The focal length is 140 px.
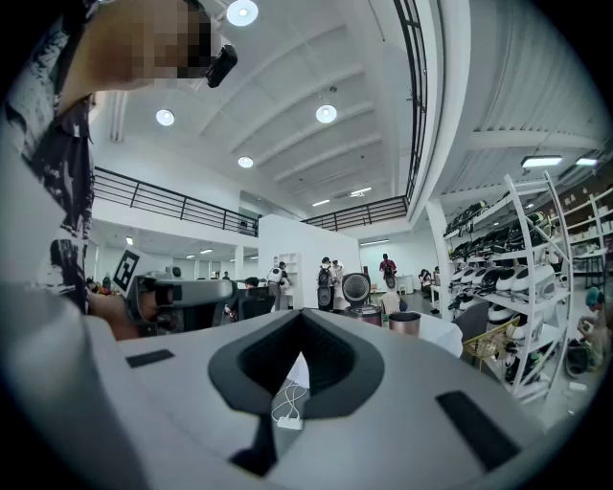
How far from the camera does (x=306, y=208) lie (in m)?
10.111

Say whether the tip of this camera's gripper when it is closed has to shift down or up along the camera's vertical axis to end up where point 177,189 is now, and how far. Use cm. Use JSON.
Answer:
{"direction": "up", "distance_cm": 170.6}

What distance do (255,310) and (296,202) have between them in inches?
326.47

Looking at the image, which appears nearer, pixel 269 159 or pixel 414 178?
pixel 414 178

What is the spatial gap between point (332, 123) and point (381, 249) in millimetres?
5408

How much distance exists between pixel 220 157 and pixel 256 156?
154.2 cm

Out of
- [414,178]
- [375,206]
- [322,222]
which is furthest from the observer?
[322,222]

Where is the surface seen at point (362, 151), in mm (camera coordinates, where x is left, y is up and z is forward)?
(-2535, 3974, 5571)

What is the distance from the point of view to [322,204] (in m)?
9.693

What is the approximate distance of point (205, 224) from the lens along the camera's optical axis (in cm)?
424.4

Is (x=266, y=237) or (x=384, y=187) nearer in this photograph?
(x=266, y=237)

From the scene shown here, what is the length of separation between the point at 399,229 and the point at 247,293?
512.1 cm

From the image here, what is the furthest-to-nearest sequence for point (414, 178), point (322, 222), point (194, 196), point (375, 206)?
point (322, 222) > point (375, 206) > point (194, 196) > point (414, 178)

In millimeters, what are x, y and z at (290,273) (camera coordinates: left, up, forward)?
(492, -1079, 4752)

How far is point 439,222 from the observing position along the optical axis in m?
2.185

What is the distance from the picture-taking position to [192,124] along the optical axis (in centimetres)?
337.3

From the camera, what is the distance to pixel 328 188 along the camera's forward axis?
26.695ft

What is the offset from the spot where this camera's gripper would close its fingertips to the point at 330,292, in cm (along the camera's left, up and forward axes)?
(-64.8, -123.8, 337.4)

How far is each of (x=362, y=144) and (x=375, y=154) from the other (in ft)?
3.280

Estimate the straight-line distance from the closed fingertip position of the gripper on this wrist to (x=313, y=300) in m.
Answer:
4.632

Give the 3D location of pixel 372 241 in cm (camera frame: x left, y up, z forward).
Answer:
(-294.7, -2.5, 604.2)

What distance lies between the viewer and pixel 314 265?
4.486 meters

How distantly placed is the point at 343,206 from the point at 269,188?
4809mm

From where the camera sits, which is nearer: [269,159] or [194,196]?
[194,196]

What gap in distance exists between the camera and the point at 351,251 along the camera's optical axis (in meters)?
4.004

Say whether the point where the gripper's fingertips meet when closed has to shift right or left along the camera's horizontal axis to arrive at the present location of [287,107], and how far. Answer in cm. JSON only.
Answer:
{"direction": "left", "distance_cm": 54.8}

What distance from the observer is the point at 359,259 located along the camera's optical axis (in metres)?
3.850
